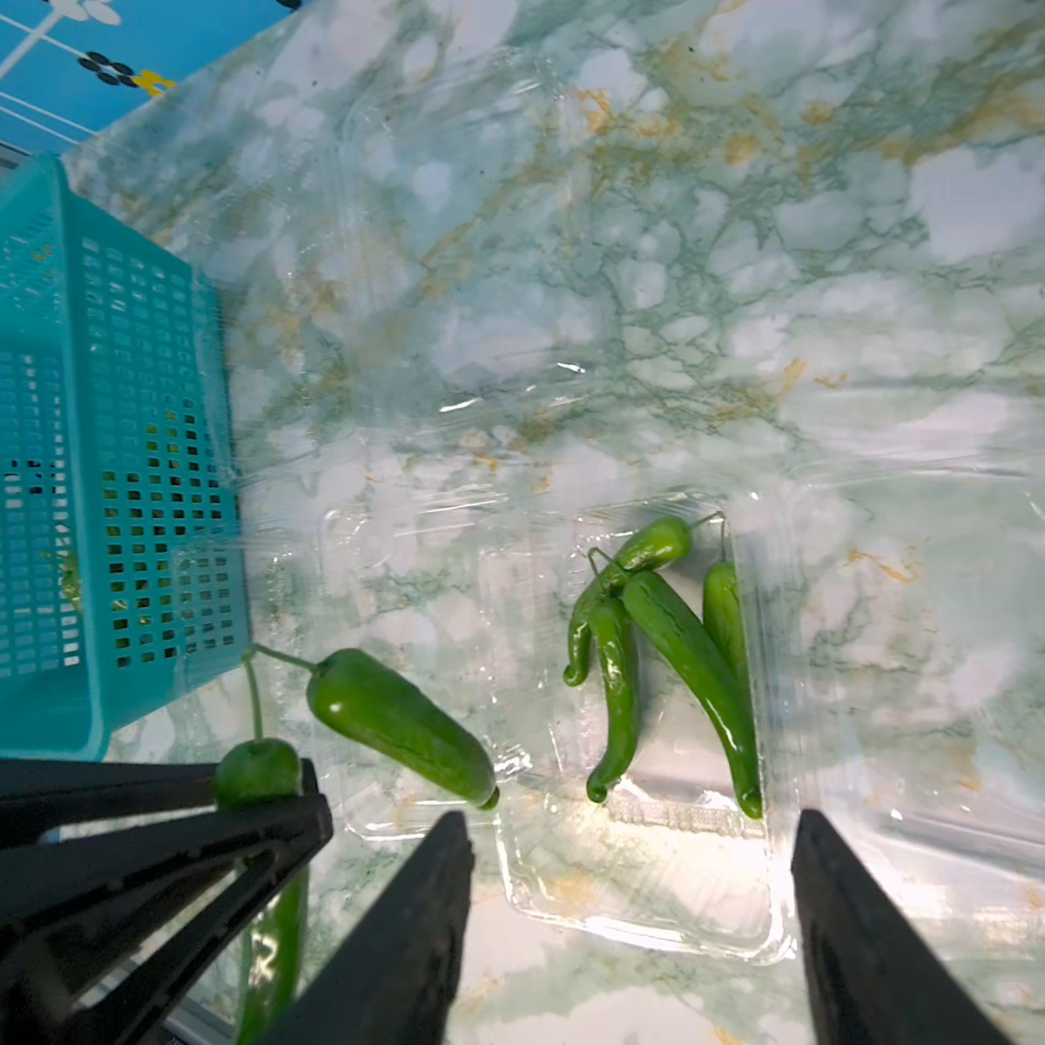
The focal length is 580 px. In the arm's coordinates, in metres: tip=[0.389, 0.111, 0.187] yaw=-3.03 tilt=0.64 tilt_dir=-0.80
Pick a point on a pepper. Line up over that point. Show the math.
Pepper: pixel (661, 615)
Spot straight below the gripper: (778, 653)
Offset right in the image: about -0.041 m
Offset up in the image: about 0.017 m
Image right, in the arm's axes = (cos(yaw), sin(yaw)) = (cos(-3.03), sin(-3.03)) = (-0.994, -0.111)
Image up, in the arm's axes = (-sin(yaw), cos(yaw)) = (0.111, -0.994)
Move = offset right * image right + offset up * image up = -0.041 * (-0.994, -0.111) + 0.017 * (0.111, -0.994) = (0.043, -0.012) m
Target = tip + move = (0.389, 0.111) + (0.043, -0.012) = (0.432, 0.099) m
Distance to move = sqrt(0.043^2 + (-0.012)^2) = 0.045 m
Lined up before the move (within 0.02 m)? 0.045 >= 0.02, so no
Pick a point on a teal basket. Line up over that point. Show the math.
Teal basket: pixel (74, 429)
Spot straight below the gripper: (778, 653)
Offset right in the image: about -0.385 m
Offset up in the image: about 0.101 m
Image right, in the arm's axes = (cos(yaw), sin(yaw)) = (cos(-3.03), sin(-3.03)) = (-0.994, -0.111)
Image up, in the arm's axes = (-sin(yaw), cos(yaw)) = (0.111, -0.994)
Move = offset right * image right + offset up * image up = -0.385 * (-0.994, -0.111) + 0.101 * (0.111, -0.994) = (0.394, -0.058) m
Target = tip + move = (0.389, 0.111) + (0.394, -0.058) = (0.783, 0.053) m
Distance to move = sqrt(0.394^2 + (-0.058)^2) = 0.398 m
Lined up before the move (within 0.02 m)? 0.398 >= 0.02, so no
